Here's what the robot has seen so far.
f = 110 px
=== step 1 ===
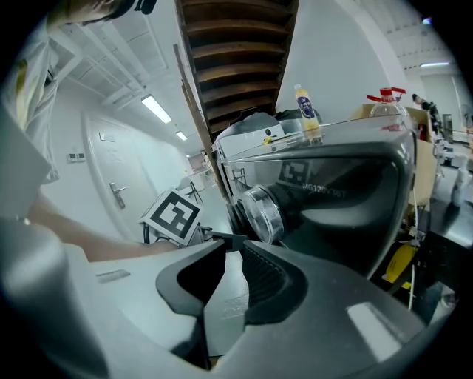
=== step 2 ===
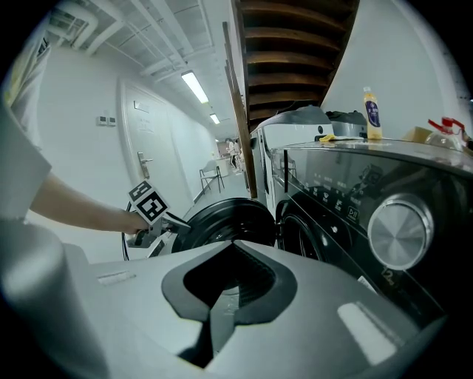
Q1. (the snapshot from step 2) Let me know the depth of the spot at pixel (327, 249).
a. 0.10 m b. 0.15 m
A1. b. 0.15 m

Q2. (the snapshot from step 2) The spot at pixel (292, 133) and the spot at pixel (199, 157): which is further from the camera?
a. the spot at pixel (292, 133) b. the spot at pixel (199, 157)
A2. b. the spot at pixel (199, 157)

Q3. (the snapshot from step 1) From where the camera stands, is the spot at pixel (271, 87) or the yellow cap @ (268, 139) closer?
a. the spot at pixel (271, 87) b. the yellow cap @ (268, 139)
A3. b. the yellow cap @ (268, 139)

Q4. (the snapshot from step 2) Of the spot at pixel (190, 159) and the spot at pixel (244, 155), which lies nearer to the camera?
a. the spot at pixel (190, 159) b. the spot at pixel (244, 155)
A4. b. the spot at pixel (244, 155)

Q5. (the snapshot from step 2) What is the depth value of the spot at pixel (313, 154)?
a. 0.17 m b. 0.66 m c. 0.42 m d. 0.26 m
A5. a. 0.17 m

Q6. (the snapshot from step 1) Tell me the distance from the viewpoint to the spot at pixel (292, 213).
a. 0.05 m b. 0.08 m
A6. b. 0.08 m

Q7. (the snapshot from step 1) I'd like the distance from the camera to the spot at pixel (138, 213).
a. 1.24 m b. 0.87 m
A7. a. 1.24 m

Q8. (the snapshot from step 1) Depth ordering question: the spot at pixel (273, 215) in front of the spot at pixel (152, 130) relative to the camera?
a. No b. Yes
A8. b. Yes

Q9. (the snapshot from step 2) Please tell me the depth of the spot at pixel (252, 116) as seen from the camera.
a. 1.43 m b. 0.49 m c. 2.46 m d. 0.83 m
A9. a. 1.43 m

